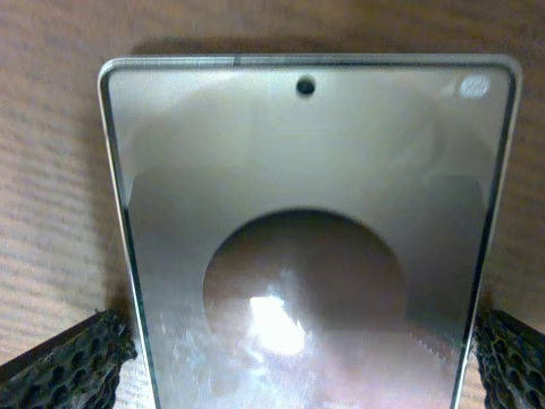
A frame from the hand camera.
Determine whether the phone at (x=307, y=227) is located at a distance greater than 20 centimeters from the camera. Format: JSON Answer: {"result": false}
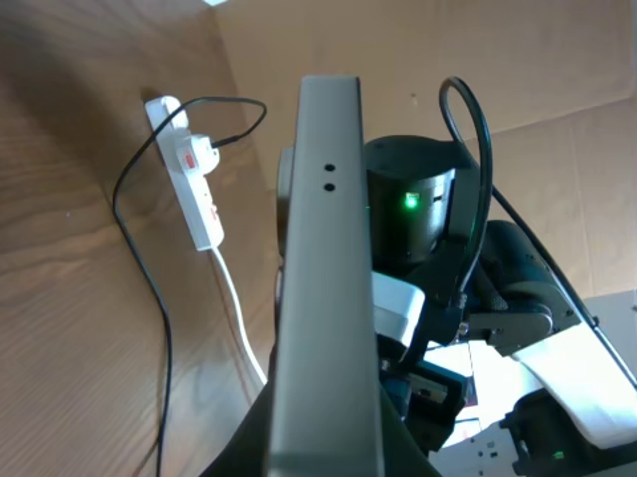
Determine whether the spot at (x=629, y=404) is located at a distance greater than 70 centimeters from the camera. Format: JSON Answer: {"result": false}
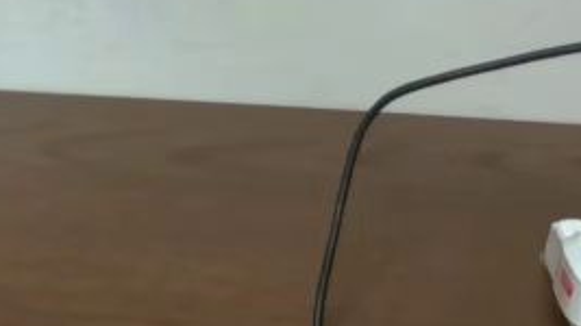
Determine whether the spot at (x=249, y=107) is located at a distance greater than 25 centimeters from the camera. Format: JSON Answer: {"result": true}
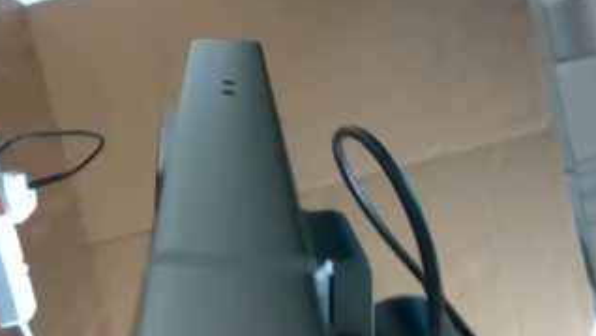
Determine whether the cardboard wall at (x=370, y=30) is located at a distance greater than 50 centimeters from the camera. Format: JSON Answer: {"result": true}
